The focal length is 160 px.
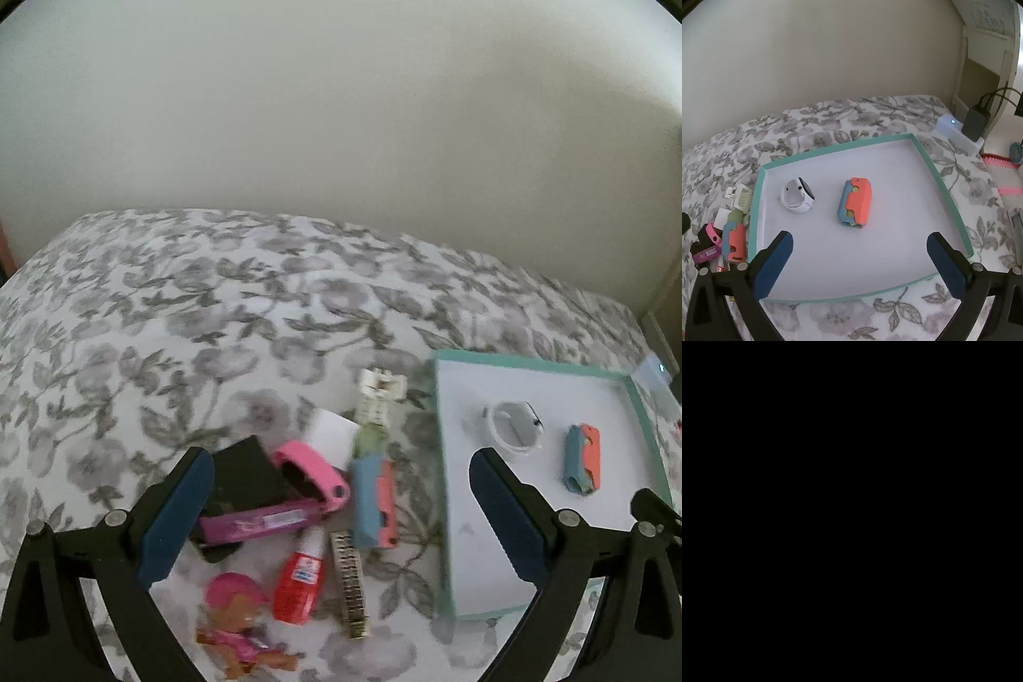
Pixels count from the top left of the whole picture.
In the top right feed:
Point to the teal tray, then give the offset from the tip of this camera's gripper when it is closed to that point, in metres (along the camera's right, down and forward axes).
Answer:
[940,182], offset (0.126, -0.032, 0.093)

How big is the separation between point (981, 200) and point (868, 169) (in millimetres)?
210

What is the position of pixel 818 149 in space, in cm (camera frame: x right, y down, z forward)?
(-6.0, -3.7, 28.1)

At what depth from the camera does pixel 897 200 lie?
0.761 feet

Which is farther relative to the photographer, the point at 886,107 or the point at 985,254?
the point at 886,107

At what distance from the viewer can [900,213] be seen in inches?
8.58

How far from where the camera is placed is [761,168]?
0.905 feet

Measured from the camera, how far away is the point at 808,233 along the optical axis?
8.45 inches

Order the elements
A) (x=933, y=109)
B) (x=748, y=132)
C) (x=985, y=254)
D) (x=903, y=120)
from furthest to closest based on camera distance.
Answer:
(x=748, y=132)
(x=933, y=109)
(x=903, y=120)
(x=985, y=254)

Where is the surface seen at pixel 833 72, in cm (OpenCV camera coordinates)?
(-6.2, -30.6, 43.4)

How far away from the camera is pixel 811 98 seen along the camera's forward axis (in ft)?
1.608

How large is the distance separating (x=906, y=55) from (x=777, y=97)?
1.445 ft

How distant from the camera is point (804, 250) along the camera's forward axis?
7.85 inches

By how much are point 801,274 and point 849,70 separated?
1.693ft

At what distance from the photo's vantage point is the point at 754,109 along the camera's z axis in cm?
49.0

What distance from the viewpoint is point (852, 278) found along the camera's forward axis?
16.9 centimetres

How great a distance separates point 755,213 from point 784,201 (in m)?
0.056

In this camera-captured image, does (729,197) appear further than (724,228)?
Yes
